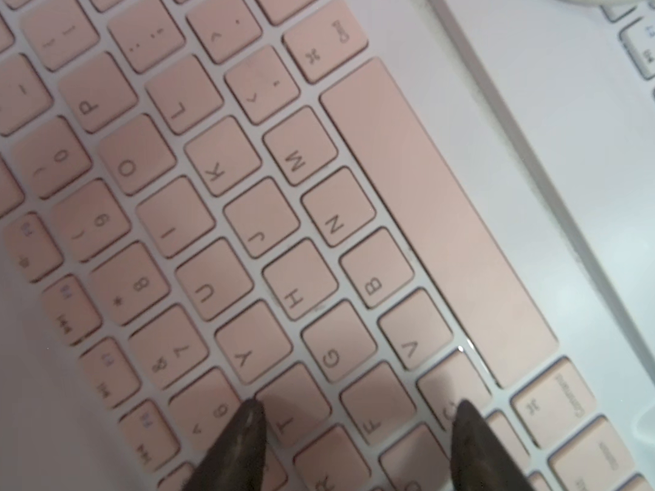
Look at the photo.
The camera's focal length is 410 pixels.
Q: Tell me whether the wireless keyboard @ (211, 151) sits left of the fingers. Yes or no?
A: Yes.
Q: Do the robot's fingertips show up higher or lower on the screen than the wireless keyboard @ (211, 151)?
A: Lower.
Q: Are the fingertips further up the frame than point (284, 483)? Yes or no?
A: Yes.
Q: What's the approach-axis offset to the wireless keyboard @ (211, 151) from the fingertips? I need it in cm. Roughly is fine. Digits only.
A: 3
